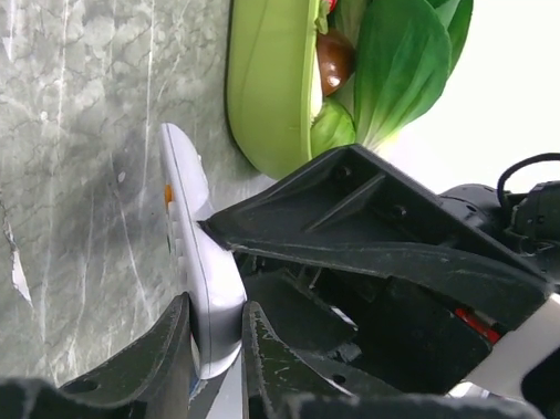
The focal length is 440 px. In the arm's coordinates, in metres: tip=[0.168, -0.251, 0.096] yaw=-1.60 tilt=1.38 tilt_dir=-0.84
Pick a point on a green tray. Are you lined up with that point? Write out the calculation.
Green tray: at (273, 31)
Where the gripper would land if lowered straight down: (14, 292)
Offset right in the image ≈ 0.229 m
Offset up in the image ≈ 0.174 m
Image right, in the arm's axes = (cos(yaw), sin(yaw)) = (cos(-1.60), sin(-1.60)) = (-0.029, -1.000)
Image up, in the arm's axes = (-sin(yaw), cos(yaw)) = (1.000, -0.029)
Move = offset right × image right + offset up × image up = 0.229 × (-0.029, -1.000) + 0.174 × (1.000, -0.029) = (0.167, -0.234) m
Goal = tip + move = (0.168, -0.251) + (0.167, -0.234) = (0.335, -0.485) m
Distance to move = √(0.167² + (-0.234)²) = 0.287 m
Lined up (within 0.02 m)? 0.287 ≥ 0.02, so no
